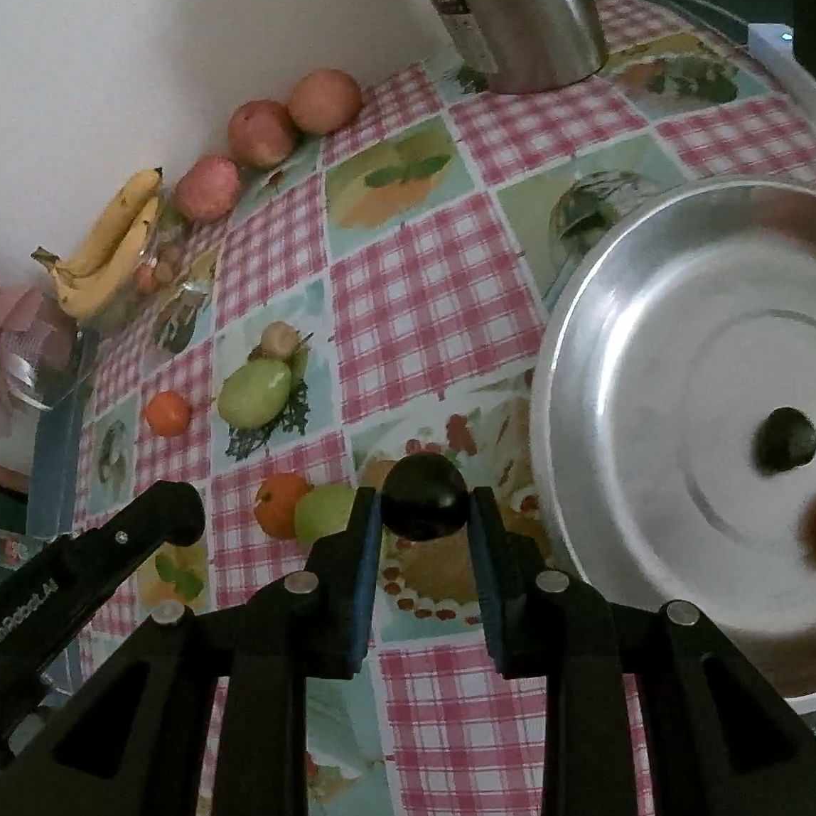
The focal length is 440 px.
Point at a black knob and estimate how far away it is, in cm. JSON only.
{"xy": [423, 491], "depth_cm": 11.6}
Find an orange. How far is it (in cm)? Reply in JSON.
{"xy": [277, 497], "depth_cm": 21.4}
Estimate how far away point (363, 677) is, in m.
0.186
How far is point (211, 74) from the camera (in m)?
0.334
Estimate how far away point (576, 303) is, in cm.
17.2
